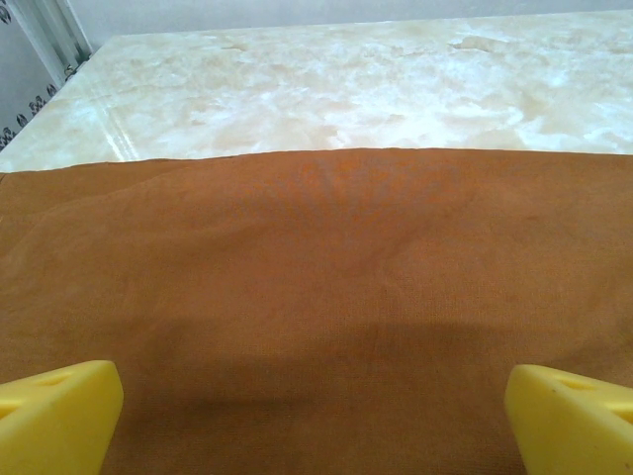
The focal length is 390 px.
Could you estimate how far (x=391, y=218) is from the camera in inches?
7.48

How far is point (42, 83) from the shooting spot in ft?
1.344

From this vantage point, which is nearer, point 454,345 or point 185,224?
point 454,345

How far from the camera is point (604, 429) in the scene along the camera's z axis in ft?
0.212

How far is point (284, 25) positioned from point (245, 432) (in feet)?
1.279

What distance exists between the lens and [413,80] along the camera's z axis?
0.987ft

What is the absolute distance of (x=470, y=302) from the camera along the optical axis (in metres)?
0.160

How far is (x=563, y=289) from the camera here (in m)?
0.162

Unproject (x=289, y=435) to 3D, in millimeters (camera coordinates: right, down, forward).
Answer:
(-7, 66, 131)

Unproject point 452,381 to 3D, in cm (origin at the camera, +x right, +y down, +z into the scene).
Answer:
(5.2, 5.1, 14.1)

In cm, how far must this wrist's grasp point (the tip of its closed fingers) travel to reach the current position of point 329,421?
5.0

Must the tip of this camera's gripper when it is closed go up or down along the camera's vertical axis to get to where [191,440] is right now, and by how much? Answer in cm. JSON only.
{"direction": "down", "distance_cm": 3.4}

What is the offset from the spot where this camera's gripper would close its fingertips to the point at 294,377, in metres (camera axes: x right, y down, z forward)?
(-0.007, 0.016, 0.050)

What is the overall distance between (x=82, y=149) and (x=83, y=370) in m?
0.245

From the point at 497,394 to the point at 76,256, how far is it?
0.196 m

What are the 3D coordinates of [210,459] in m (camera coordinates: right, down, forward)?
(-0.033, 0.073, 0.129)

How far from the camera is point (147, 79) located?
341mm

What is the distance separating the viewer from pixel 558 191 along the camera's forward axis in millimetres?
194

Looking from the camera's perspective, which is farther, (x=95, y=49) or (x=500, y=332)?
(x=95, y=49)

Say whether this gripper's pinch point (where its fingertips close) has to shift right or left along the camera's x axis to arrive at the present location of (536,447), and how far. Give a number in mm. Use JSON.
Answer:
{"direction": "right", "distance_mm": 48}

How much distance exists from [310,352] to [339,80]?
0.771 ft

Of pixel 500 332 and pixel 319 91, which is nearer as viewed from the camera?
pixel 500 332

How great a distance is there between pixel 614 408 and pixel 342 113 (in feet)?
0.802

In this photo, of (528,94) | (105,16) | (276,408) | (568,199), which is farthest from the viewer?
(105,16)

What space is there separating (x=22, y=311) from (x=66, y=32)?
14.89 inches

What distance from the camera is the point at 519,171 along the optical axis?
0.669 feet

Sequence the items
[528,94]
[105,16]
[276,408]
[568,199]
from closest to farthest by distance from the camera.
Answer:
[276,408]
[568,199]
[528,94]
[105,16]
